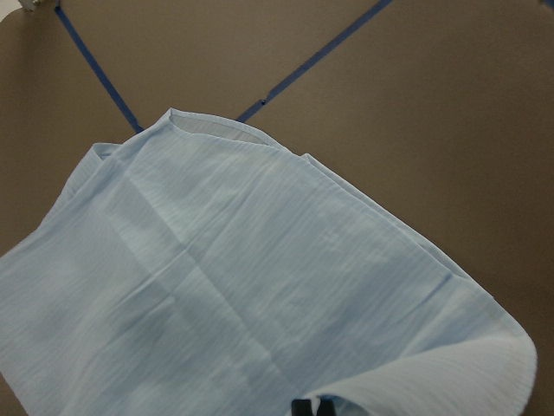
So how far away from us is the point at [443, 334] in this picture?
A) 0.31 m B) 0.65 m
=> A
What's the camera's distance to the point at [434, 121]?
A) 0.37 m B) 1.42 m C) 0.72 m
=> A
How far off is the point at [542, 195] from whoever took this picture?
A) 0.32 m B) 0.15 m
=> A
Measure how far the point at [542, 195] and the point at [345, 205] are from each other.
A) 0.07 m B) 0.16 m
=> B
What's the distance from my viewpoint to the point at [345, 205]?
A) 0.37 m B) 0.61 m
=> A
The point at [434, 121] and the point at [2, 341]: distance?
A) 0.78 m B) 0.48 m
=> B
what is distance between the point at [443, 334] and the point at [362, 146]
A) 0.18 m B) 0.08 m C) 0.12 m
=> A
